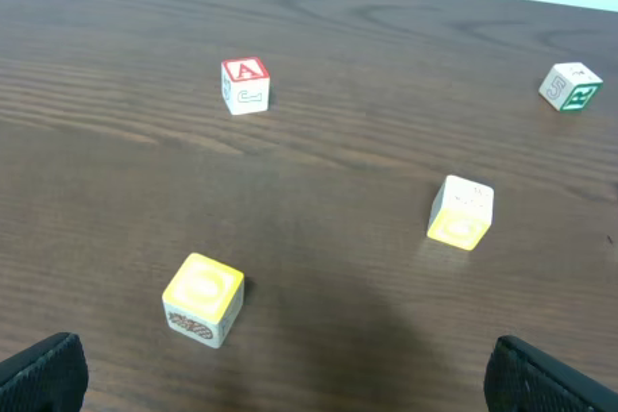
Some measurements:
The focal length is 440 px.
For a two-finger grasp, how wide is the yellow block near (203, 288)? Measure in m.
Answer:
Probably around 0.029 m.
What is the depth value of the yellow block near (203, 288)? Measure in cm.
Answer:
Approximately 20.7 cm.
